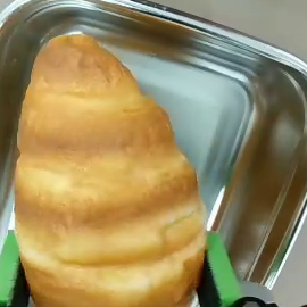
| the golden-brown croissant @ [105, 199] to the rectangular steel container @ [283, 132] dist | 3.6 inches |
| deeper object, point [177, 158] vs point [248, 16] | point [248, 16] |
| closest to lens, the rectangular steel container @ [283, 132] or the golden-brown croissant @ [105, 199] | the golden-brown croissant |
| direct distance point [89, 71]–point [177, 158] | 1.4 inches |
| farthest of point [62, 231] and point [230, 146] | point [230, 146] |
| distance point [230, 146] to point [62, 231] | 4.2 inches |
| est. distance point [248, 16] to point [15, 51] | 4.1 inches |
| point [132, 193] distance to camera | 4.4 inches |
